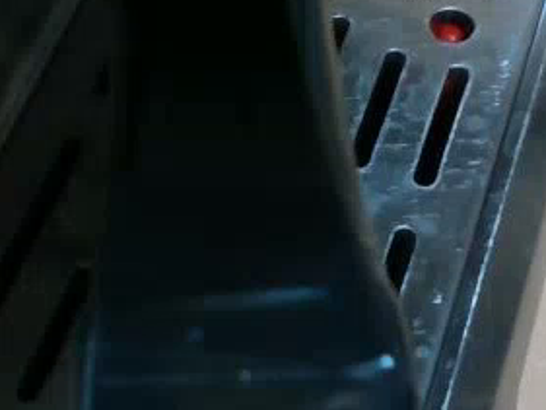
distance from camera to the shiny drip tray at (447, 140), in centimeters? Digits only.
27.8

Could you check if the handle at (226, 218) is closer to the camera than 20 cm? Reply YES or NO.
YES.

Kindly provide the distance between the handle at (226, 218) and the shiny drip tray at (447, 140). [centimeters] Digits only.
19.0

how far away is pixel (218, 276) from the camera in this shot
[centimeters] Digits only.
9.0

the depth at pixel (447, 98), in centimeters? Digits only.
28.8

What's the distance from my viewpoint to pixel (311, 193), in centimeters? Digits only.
9.7

